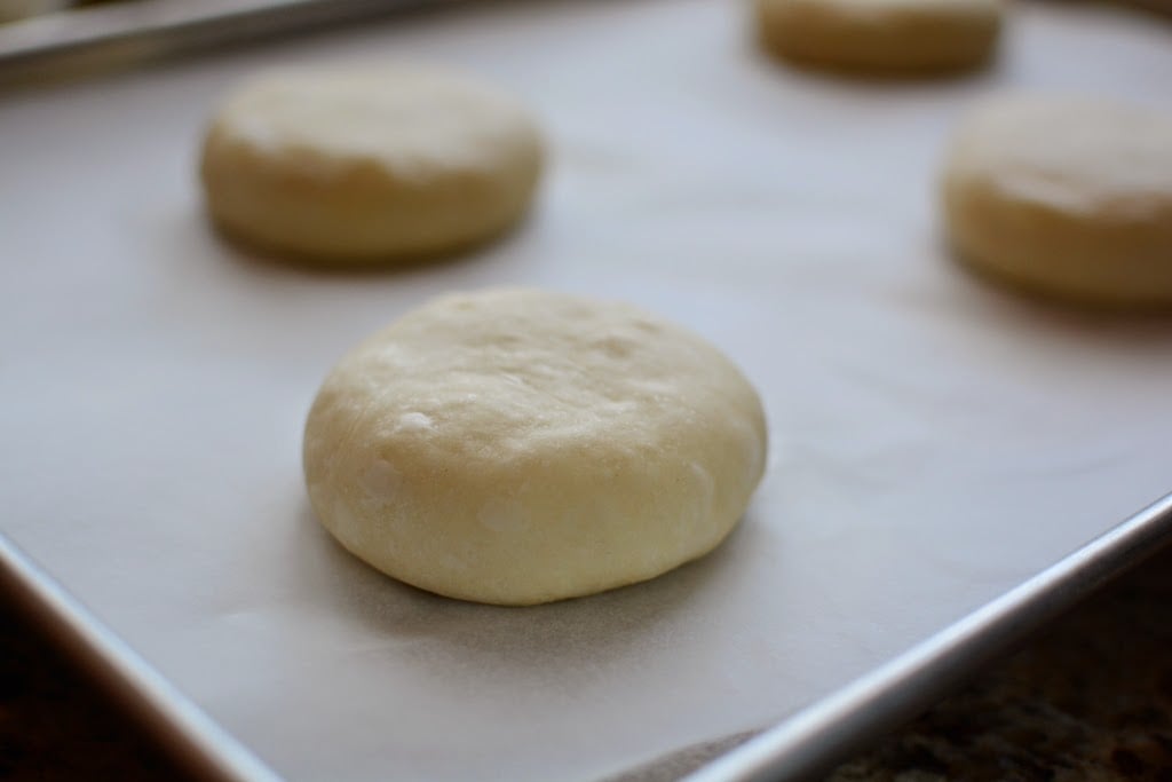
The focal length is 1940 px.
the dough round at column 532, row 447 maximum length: 85 millimetres.
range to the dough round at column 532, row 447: 352 millimetres.
